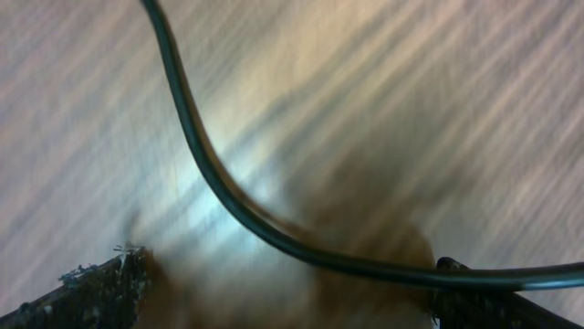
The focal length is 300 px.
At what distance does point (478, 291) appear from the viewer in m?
0.07

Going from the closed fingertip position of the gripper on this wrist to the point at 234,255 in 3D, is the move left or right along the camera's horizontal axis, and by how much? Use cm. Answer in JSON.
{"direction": "left", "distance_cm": 1.8}

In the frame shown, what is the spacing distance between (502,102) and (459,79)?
0.02m

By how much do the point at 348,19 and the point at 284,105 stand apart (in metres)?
0.04

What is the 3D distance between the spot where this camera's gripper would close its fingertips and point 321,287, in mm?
12

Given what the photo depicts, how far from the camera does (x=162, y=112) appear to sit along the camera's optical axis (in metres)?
0.10

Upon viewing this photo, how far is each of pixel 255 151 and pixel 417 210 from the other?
0.189 feet

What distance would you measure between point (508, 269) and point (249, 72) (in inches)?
4.03

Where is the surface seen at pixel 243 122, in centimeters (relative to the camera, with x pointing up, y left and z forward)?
(1.4, 1.6, 10.2)

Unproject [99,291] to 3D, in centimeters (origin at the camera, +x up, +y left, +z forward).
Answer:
(-3.2, 4.8, 7.4)

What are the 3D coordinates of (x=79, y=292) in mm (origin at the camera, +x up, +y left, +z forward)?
(-30, 48, 67)

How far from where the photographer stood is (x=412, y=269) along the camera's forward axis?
0.299 feet

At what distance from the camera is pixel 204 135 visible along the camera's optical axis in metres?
0.10

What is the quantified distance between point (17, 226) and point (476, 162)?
0.513 feet

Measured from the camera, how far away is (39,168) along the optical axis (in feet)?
0.33

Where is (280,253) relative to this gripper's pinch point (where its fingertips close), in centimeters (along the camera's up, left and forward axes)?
(0.5, 0.3, 0.2)

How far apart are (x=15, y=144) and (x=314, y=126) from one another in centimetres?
10.4

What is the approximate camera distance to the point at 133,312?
9.0 centimetres

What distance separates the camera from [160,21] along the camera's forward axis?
0.10m

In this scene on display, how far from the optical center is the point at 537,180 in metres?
0.10

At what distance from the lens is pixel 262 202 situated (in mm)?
99
